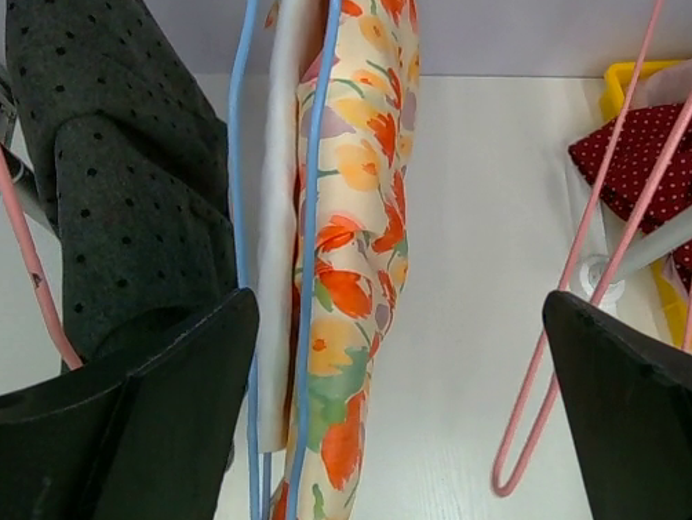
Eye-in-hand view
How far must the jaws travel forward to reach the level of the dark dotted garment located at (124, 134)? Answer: Approx. 5.7 inches
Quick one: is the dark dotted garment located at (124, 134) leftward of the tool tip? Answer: Yep
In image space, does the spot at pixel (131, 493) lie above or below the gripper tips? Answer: Below
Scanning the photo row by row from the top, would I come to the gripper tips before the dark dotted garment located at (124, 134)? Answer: Nope
